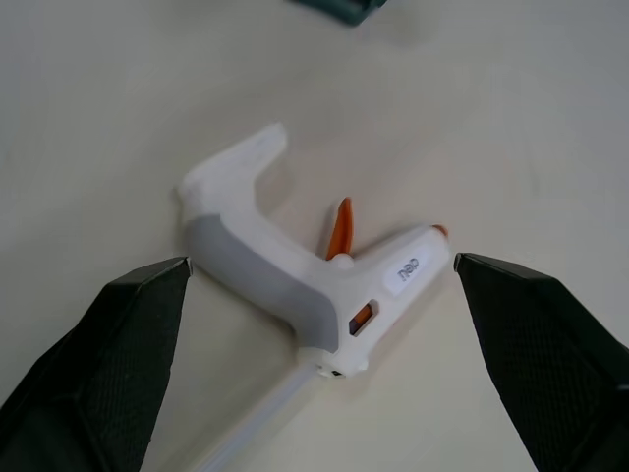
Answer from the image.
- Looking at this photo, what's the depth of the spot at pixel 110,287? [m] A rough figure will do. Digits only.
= 0.07
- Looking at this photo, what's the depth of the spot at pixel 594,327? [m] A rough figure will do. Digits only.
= 0.06
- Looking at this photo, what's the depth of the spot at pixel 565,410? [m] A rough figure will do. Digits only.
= 0.06
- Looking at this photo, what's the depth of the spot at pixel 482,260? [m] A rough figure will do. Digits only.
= 0.10
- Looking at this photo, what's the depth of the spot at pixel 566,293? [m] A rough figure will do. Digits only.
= 0.07
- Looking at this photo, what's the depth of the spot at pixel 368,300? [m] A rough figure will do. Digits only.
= 0.17
